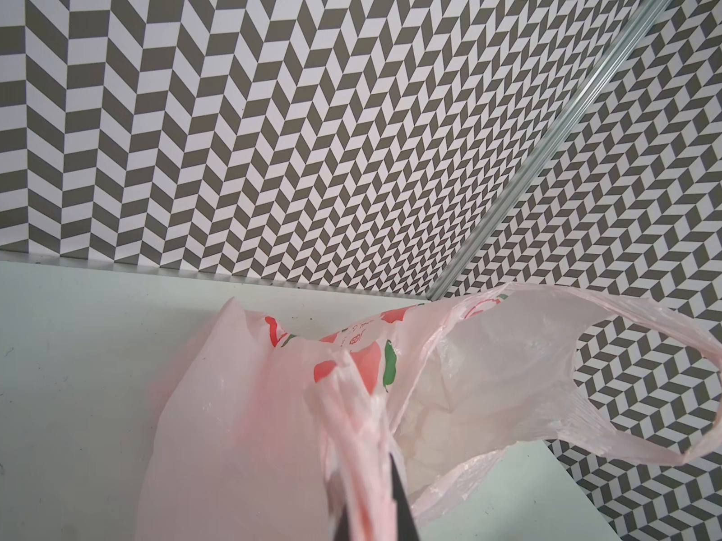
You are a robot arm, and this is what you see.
Prompt: Between the spot at (96, 433) and the spot at (588, 490), which is at greater depth?
Response: the spot at (588, 490)

Prompt: The spot at (550, 154) and the spot at (72, 142): which is further from the camera?
Response: the spot at (550, 154)

Prompt: Which of these is closer to the viewer: the spot at (690, 83) or the spot at (409, 34)?
Response: the spot at (409, 34)

Prompt: So how far is the spot at (72, 142) from the spot at (409, 34) (cm)?
Response: approximately 40.6 cm

